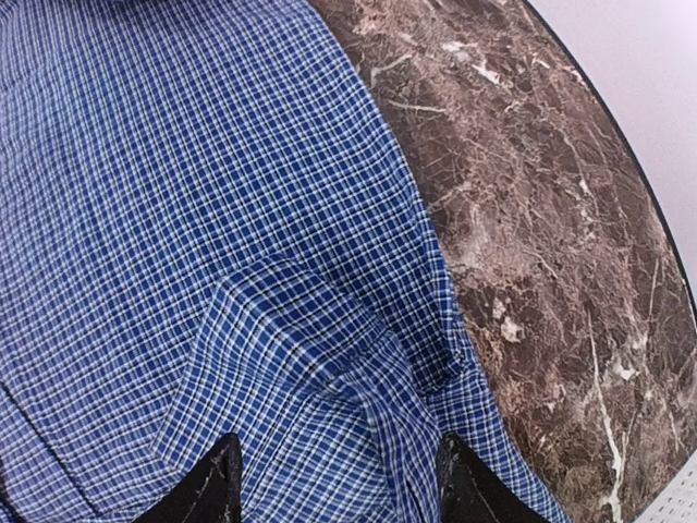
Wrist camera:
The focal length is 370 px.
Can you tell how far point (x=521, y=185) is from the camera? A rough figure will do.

8in

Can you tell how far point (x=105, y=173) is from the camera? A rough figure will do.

7in

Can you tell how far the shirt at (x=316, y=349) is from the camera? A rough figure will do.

5in

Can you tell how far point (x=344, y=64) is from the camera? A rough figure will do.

7in

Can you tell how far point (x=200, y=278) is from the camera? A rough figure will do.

7in

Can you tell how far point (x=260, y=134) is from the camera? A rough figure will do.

7in

